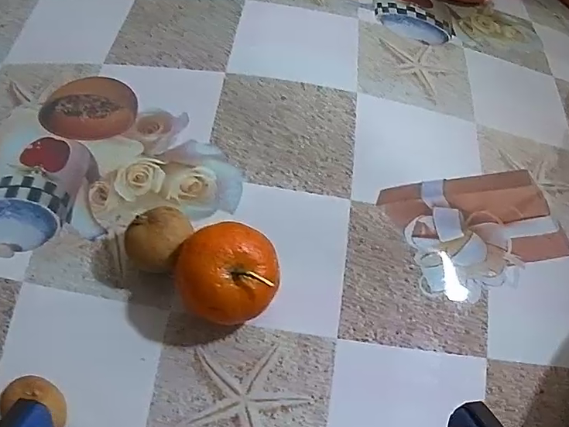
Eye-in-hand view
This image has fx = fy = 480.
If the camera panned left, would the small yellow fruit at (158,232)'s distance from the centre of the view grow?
No.
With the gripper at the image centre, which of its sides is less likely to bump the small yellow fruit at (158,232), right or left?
Right.
